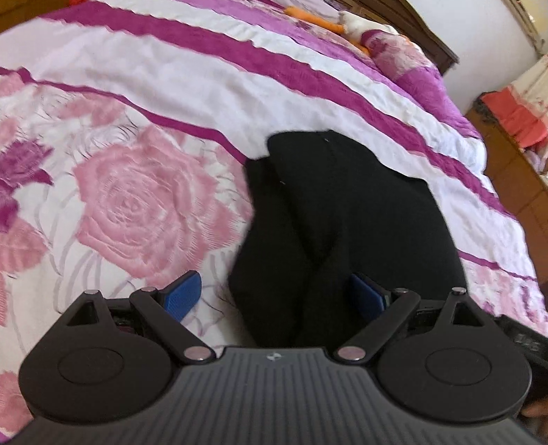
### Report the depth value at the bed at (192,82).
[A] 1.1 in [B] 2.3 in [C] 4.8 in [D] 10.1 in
[D] 10.1 in

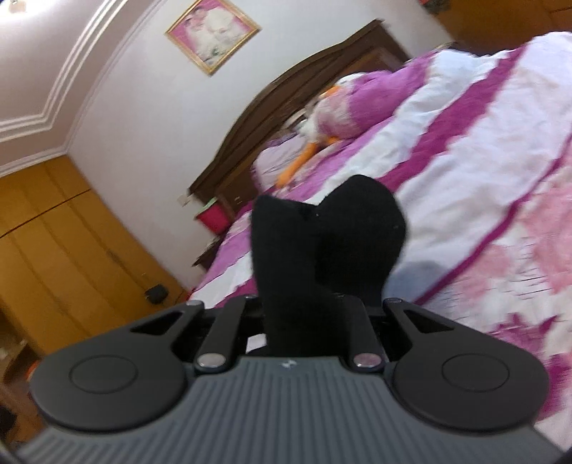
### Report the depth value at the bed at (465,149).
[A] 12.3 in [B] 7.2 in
[A] 12.3 in

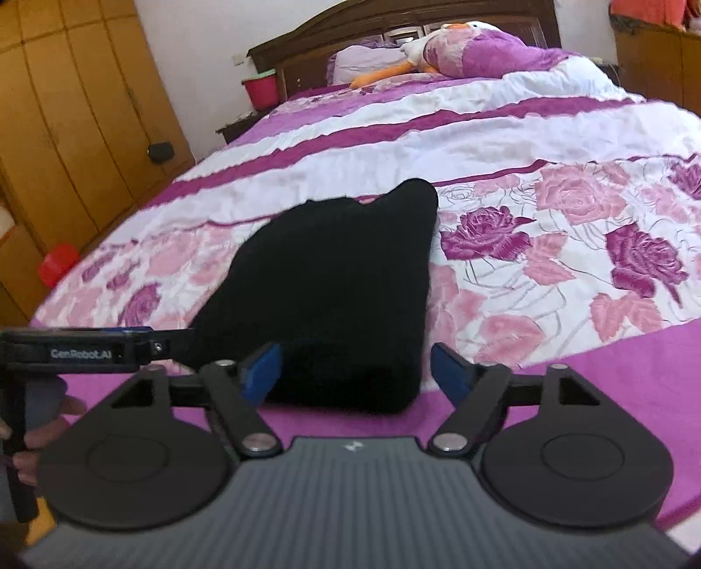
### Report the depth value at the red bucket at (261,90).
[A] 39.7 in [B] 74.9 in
[B] 74.9 in

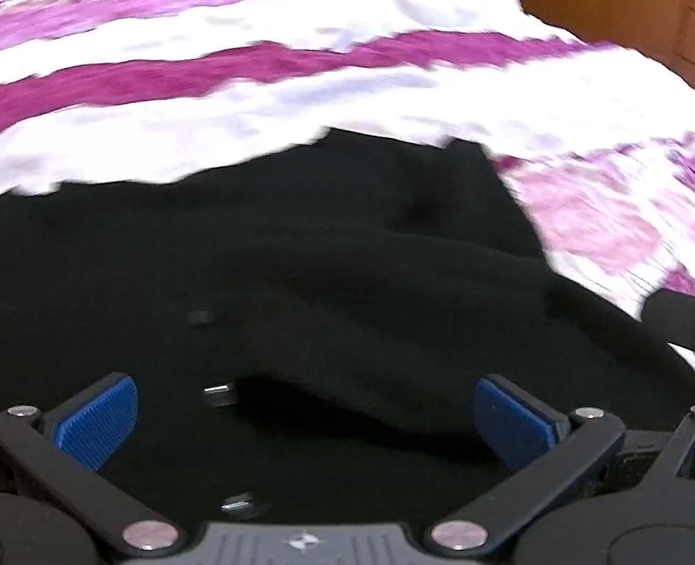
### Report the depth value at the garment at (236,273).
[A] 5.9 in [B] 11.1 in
[B] 11.1 in

